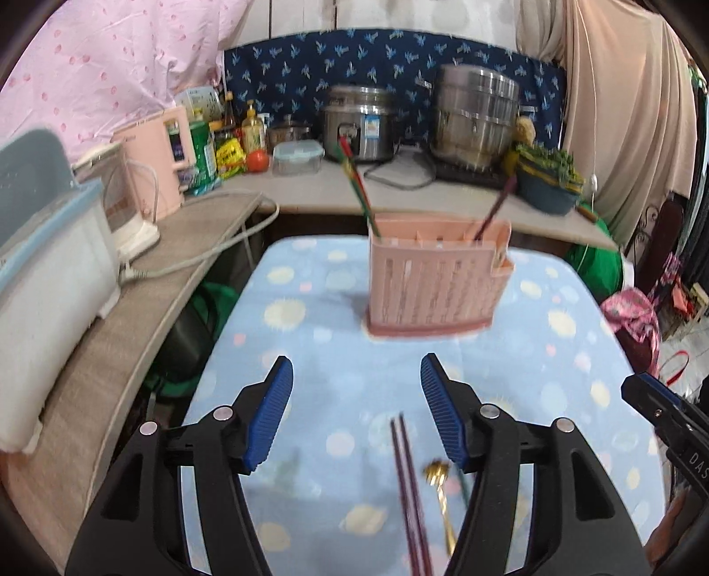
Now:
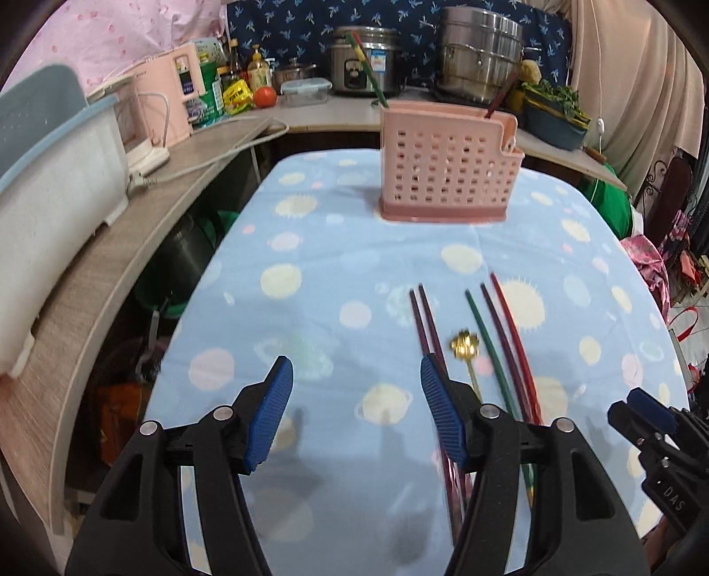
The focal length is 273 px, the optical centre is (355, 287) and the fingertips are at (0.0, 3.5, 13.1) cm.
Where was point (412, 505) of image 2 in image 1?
out of view
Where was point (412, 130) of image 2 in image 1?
[400, 260]
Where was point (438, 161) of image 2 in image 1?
[425, 287]
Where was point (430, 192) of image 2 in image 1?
[416, 314]
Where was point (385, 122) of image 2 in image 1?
[373, 252]
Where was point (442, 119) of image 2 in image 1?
[432, 251]
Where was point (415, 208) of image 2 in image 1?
[401, 328]
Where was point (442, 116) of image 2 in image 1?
[431, 247]
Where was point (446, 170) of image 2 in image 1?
[433, 295]
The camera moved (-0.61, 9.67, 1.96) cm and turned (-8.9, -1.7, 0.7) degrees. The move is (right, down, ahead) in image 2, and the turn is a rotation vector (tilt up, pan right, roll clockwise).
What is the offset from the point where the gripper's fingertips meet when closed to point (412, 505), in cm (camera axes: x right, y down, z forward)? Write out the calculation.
Match in image 1: out of view, so can't triangulate
Depth by eye ≈ 14.5 cm
Right of the camera ≈ 4.1 cm
Down from the camera ≈ 15.5 cm
From the fingertips = (right, down, depth) - fingertips = (4.1, 15.5, 14.5) - (0.0, 3.5, 13.1) = (4.1, 12.0, 1.4) cm
Between the fingers? no
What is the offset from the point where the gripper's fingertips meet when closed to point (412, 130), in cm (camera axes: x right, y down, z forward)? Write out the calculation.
Match in image 1: (400, 260)
Lens distortion: too large to triangulate
Depth by eye ≈ 25.2 cm
Right of the camera ≈ 6.1 cm
Down from the camera ≈ -16.7 cm
From the fingertips = (right, down, depth) - fingertips = (6.1, -16.7, 25.2) - (0.0, 3.5, 13.1) = (6.1, -20.2, 12.1) cm
Between the fingers? no
